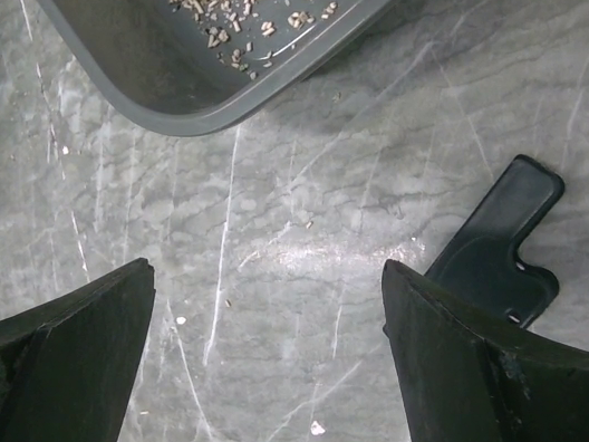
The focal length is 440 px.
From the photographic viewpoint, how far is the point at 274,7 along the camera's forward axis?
0.661ft

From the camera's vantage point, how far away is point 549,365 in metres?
0.063

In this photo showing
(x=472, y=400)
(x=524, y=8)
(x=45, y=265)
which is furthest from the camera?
(x=45, y=265)

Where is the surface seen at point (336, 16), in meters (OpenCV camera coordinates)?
(0.013, -0.062, 0.132)

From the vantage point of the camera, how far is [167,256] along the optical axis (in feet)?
0.903

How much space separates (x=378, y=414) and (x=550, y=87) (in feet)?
0.568

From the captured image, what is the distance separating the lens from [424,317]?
10.5cm

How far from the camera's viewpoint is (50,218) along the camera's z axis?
32.3 centimetres

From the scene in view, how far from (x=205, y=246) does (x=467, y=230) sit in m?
0.146

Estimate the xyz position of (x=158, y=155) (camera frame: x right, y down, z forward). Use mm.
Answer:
(-81, -39, 259)

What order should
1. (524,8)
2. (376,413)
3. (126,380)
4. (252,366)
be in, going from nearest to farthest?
(126,380)
(524,8)
(376,413)
(252,366)

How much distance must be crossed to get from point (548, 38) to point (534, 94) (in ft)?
0.065

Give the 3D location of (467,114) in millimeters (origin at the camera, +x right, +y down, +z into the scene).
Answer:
(71, -43, 179)

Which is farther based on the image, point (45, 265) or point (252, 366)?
point (45, 265)

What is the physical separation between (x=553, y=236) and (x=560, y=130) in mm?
41

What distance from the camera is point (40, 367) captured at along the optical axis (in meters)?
0.079

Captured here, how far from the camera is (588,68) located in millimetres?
158

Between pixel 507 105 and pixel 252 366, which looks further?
pixel 252 366

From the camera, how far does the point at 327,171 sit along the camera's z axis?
213 mm

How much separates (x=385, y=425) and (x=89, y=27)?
0.240 m

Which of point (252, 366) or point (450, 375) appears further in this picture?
point (252, 366)

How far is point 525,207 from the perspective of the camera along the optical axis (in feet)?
0.555

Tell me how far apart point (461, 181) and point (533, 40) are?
0.058 meters
